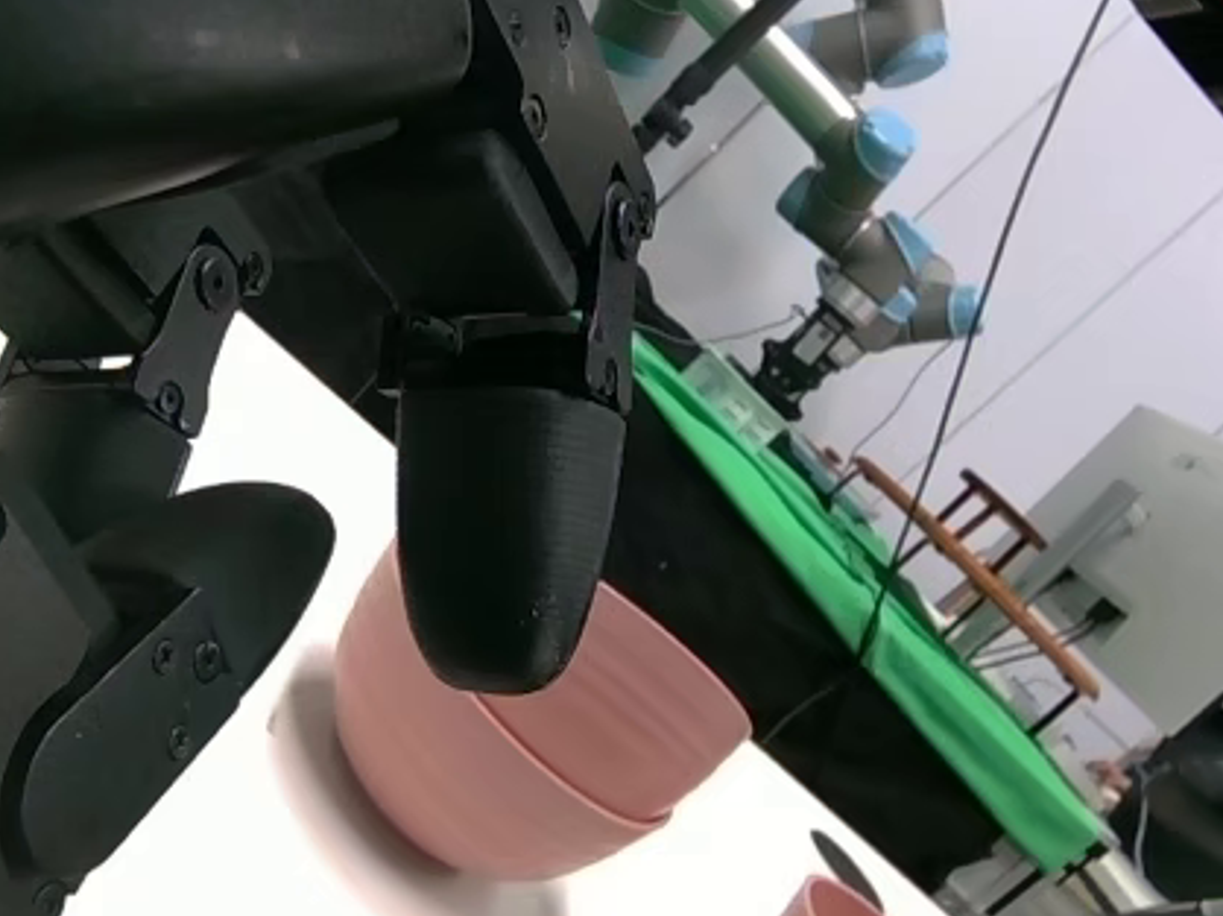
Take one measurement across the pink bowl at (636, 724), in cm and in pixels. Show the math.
True span ≈ 4.7 cm
Edges: (560, 772), (682, 650)
Span in the image = √((682 − 560)² + (772 − 650)²) = 173 px
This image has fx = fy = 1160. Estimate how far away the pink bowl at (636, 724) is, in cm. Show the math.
Depth = focal length × true span / span in the image = 1160 × 4.7 / 173 = 31.5 cm
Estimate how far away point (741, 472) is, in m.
1.042
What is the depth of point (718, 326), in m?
2.225
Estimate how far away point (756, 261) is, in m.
2.199
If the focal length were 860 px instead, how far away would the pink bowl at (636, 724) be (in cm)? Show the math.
Depth = focal length × true span / span in the image = 860 × 4.7 / 173 = 23.4 cm
